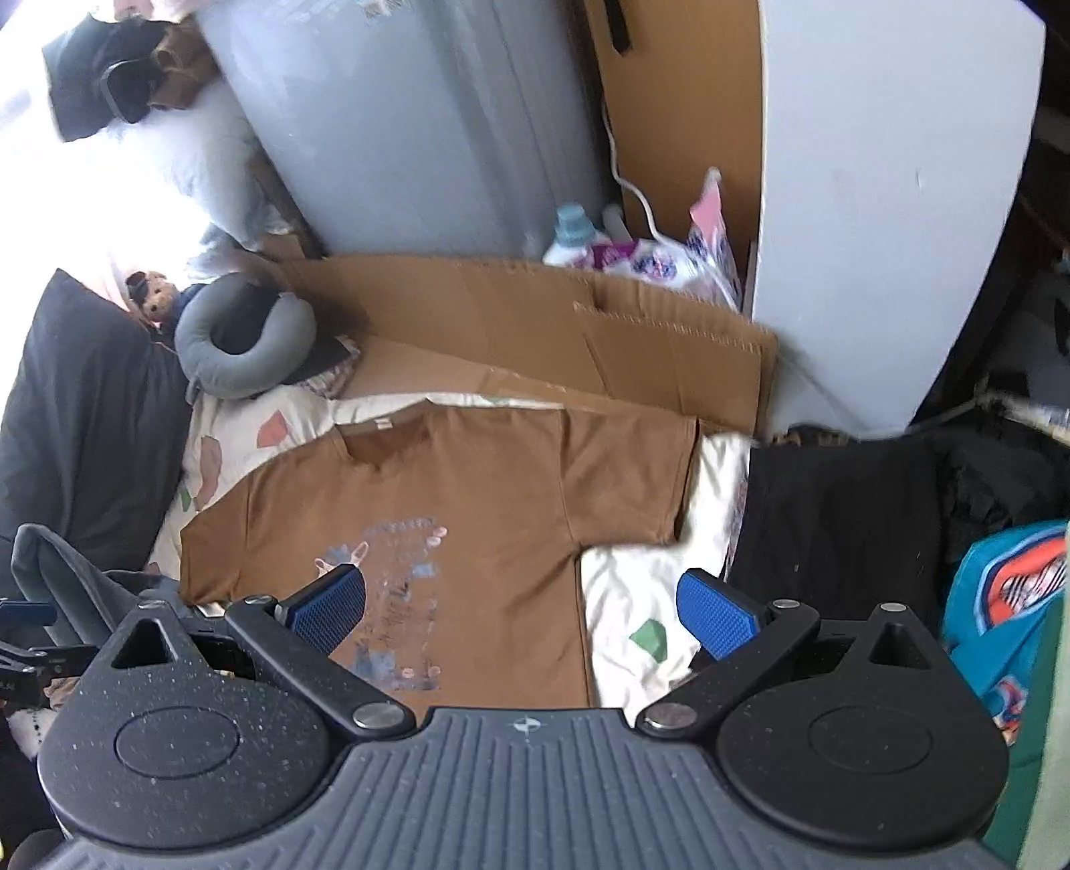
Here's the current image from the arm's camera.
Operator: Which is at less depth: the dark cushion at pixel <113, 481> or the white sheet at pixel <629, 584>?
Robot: The white sheet is closer.
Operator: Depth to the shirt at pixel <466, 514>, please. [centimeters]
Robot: Maybe 67.8 centimeters.
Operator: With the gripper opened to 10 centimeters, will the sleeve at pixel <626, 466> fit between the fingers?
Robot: No
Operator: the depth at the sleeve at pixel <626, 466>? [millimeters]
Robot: 659 millimeters, roughly.
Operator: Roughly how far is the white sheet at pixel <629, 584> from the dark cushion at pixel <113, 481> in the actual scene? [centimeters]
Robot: About 93.4 centimeters, straight-line.
